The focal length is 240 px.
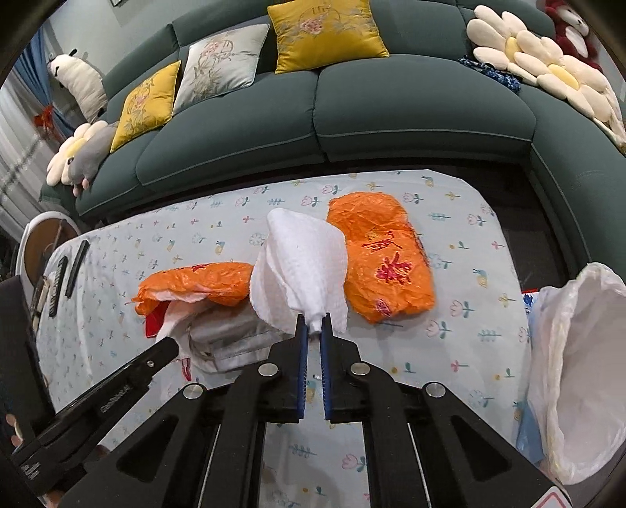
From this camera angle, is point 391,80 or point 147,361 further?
point 391,80

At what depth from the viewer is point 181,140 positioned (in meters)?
0.655

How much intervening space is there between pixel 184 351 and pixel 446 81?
855 millimetres

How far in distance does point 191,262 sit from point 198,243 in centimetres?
3.0

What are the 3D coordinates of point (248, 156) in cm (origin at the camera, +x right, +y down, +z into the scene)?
(-19.7, -31.5, 65.4)

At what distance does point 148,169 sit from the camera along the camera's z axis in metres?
0.697

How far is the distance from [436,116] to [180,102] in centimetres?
98.7

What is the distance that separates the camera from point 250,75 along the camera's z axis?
67.9 centimetres

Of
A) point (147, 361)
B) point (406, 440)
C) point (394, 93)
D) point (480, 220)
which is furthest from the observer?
point (394, 93)

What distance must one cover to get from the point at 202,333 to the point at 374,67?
84.5 centimetres

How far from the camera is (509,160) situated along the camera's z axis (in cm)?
56.6

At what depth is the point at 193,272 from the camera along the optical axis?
0.197 m

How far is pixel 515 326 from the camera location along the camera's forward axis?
16.4 centimetres

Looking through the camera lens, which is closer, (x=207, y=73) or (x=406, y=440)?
(x=406, y=440)

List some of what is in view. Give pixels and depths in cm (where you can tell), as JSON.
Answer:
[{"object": "grey-white wad", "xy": [223, 340], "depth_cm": 19.9}, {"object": "white trash bag", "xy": [583, 371]}]

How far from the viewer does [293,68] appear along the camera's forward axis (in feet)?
2.312

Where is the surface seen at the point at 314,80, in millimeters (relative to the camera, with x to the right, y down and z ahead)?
(-1, -614, 650)

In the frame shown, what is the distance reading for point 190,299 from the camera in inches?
7.19
